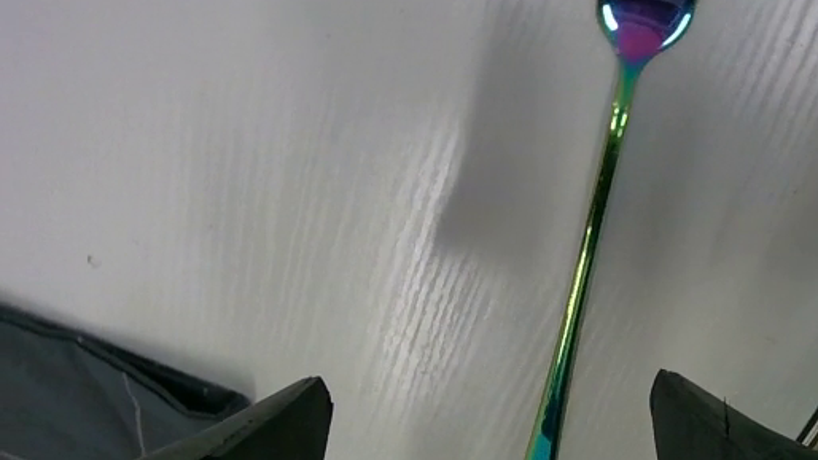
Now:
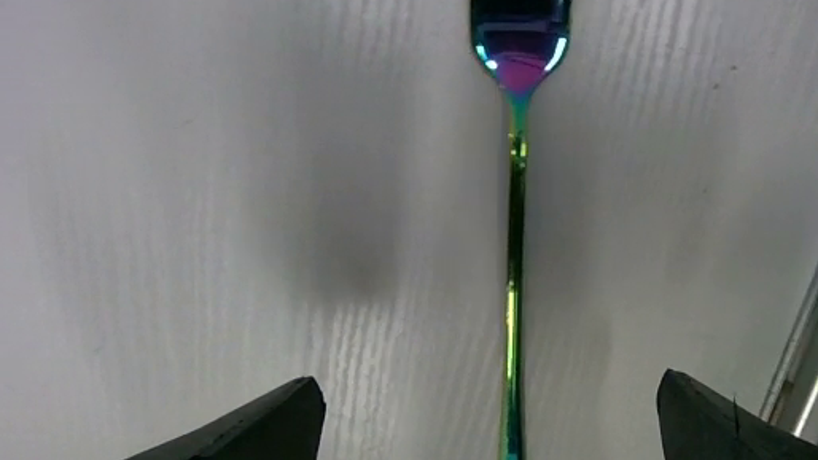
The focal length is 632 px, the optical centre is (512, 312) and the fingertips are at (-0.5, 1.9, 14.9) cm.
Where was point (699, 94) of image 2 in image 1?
[810, 95]
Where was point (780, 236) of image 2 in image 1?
out of view
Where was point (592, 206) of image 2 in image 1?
[681, 186]
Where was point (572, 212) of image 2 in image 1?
[660, 188]
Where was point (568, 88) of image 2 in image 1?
[683, 65]
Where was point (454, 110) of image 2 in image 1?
[569, 67]
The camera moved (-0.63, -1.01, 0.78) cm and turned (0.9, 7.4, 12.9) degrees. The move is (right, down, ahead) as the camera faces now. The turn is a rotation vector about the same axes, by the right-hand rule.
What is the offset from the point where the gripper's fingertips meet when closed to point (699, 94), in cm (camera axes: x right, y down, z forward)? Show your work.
In image 1: (810, 95)
Lens distortion: small
With the camera's turn undone = (810, 95) rotated by (-0.9, -7.4, -12.9) degrees = (664, 66)
Shift in x = 664 - 699 = -35 px
Pixels from centre = 664 - 512 = 152 px
Depth = (focal length * move right - pixels from centre * move ahead) / shift = (632 * (-0.63) - 152 * 0.78) / (-35) = (-398.16 - 118.56) / (-35) = -516.72 / (-35) = 14.8 cm
Right of the camera = (x - centre x) * depth / focal length = (699 - 512) * 14.8 / 632 = 4.4 cm
Down from the camera = (y - centre y) * depth / focal length = (94 - 312) * 14.8 / 632 = -5.1 cm
Offset = (right, down, depth) - fingertips = (4.4, -5.1, 14.8) - (-0.5, 1.9, 14.9) = (4.9, -7.0, -0.1) cm
Between the fingers? no
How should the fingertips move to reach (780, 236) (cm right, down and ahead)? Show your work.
In image 1: out of view, so can't triangulate
Estimated depth ≈ 17.1 cm
Right of the camera = (x - centre x) * depth / focal length = (780 - 512) * 17.1 / 632 = 7.3 cm
Down from the camera = (y - centre y) * depth / focal length = (236 - 312) * 17.1 / 632 = -2.1 cm
Offset = (right, down, depth) - fingertips = (7.3, -2.1, 17.1) - (-0.5, 1.9, 14.9) = (7.8, -4.0, 2.2) cm
Between the fingers? no
